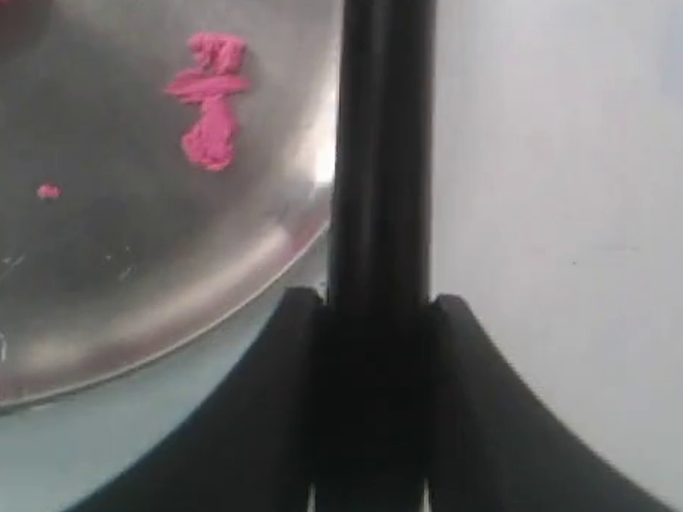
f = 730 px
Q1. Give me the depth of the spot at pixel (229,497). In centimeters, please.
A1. ~7.0 centimeters

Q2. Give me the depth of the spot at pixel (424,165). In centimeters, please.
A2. ~11.4 centimeters

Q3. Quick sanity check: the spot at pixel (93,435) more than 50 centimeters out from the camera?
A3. no

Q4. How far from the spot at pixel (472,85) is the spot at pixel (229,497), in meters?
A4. ~0.209 meters

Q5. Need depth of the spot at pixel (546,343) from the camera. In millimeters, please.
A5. ~256 millimeters

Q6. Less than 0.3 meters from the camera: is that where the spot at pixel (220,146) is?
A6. yes

